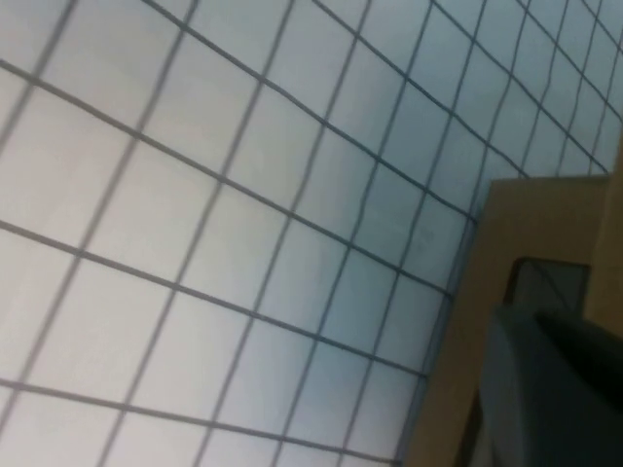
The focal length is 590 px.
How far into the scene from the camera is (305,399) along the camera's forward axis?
0.29m

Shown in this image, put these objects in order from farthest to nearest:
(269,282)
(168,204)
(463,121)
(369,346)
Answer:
(463,121) > (369,346) > (269,282) > (168,204)

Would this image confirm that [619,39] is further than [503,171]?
Yes

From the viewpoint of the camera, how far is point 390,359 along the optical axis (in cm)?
32.7

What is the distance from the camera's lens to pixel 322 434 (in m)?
0.29

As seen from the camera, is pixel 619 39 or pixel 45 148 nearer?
pixel 45 148

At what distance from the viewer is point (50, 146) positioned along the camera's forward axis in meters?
0.21

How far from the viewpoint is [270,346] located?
0.897ft

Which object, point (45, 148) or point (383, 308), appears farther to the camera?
point (383, 308)

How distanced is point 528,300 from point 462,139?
0.365ft

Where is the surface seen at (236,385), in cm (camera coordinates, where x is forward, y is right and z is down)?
(26.2, -3.0, 6.5)

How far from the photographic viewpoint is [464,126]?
36.6 centimetres

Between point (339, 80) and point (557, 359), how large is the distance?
231 mm

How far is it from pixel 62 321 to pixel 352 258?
148 mm

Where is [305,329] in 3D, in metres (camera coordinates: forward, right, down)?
(0.287, 0.001, 0.044)

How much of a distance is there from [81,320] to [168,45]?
11.4 cm

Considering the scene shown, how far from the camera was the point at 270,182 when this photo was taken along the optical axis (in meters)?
0.27

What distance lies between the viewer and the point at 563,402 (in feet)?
0.26

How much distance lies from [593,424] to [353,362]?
0.24m

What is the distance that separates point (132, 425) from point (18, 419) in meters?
0.04

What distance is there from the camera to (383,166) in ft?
1.05

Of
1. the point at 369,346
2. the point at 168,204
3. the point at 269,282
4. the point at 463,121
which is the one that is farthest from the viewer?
the point at 463,121

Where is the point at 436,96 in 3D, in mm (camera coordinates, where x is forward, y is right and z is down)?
(348, 78, -85)
